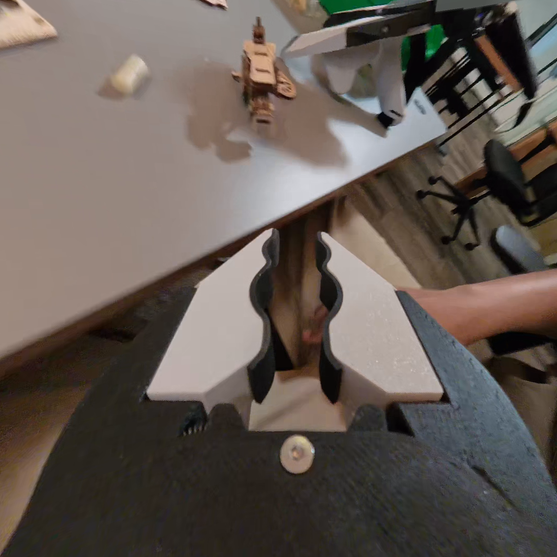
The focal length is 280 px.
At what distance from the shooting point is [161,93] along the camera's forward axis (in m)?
0.18

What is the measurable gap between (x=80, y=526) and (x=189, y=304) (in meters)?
0.05

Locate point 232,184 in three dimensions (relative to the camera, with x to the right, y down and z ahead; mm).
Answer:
(-29, -63, 183)

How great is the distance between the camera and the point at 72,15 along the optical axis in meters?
0.17

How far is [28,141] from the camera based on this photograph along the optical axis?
0.430ft

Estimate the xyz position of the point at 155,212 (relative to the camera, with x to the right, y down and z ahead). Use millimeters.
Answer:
(-62, -35, 150)

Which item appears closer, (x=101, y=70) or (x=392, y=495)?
(x=392, y=495)

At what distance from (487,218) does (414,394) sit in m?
3.45

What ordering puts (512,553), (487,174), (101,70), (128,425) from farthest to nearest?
(487,174)
(101,70)
(128,425)
(512,553)

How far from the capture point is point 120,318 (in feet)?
0.51

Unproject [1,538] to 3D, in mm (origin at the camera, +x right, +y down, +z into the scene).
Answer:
(-99, 93, 120)

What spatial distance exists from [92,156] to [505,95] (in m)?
1.74

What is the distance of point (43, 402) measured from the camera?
0.13 meters

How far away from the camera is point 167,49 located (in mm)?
195

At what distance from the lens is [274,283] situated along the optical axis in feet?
0.78

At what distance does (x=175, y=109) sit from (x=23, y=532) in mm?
198

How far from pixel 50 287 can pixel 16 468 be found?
0.07 m

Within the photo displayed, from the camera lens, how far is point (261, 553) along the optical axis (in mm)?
43

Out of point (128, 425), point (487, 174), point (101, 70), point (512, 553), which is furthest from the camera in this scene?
point (487, 174)

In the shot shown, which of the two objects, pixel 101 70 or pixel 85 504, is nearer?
pixel 85 504

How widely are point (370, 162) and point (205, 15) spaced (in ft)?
0.65

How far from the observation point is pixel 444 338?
2.95 inches
